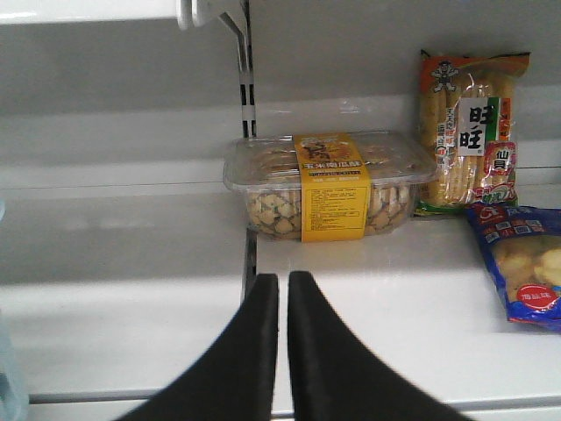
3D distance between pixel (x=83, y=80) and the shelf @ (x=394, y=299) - 47 cm.
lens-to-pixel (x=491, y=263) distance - 44 cm.
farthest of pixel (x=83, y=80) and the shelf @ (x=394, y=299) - Pixel (x=83, y=80).
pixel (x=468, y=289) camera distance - 43 cm.
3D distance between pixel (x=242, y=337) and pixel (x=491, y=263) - 42 cm.
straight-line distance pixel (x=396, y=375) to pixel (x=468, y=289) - 40 cm.
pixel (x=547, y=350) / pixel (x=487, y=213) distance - 18 cm.
